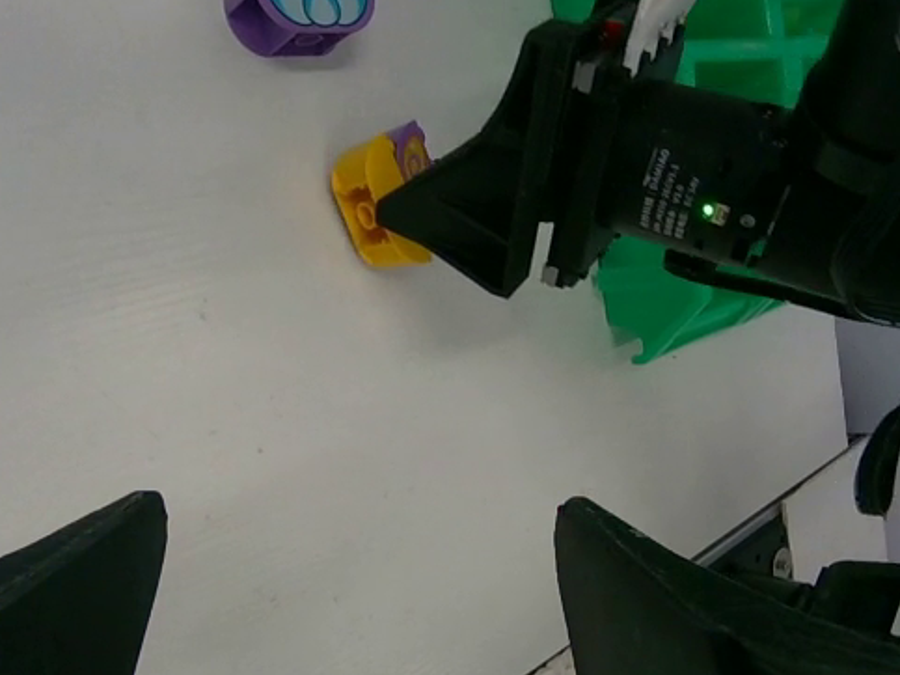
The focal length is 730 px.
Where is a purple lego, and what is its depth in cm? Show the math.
Position in the image: (284, 10)
Edges: (226, 13), (371, 13)
Size in the image = 371 - 226 = 145 px
Physical size ≈ 6.6 cm
Depth = focal length · physical size / size in the image = 730 · 6.6 / 145 = 33.2 cm
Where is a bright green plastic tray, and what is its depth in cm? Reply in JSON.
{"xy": [759, 25], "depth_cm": 44.6}
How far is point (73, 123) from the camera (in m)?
0.293
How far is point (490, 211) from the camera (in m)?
0.287
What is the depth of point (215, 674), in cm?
33.7
